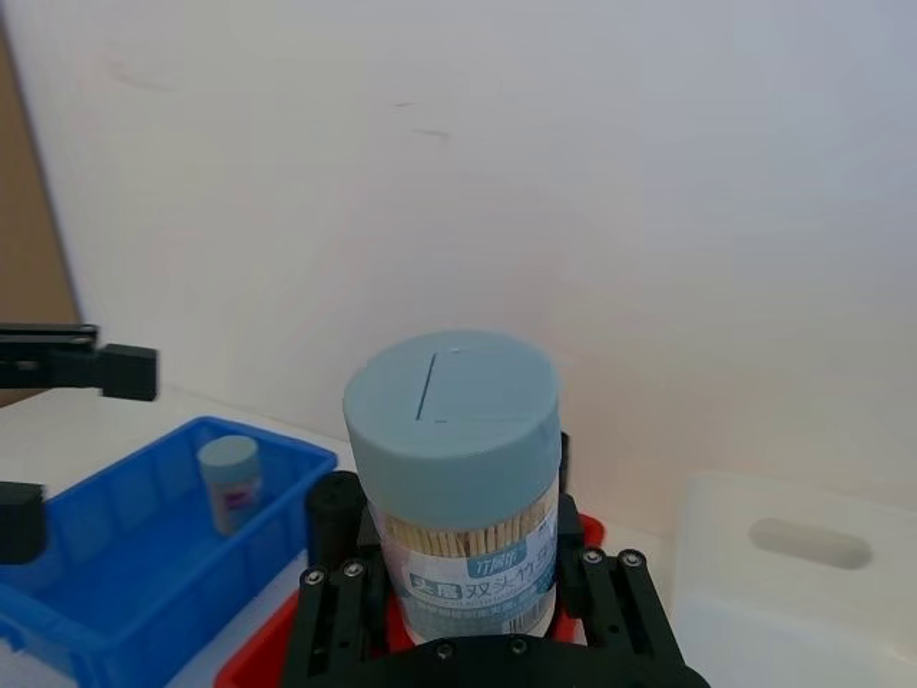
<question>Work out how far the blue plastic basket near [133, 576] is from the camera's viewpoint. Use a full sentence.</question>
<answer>The blue plastic basket near [133, 576] sits 47.3 centimetres from the camera.</answer>
